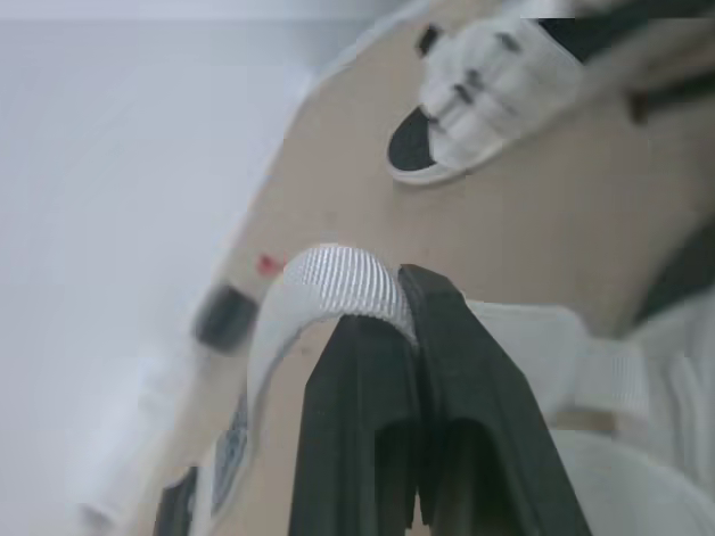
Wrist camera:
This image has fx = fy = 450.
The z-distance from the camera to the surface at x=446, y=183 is 36.0cm.
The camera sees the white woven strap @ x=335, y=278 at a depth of 7.7cm.
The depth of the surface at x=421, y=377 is 6.6cm.
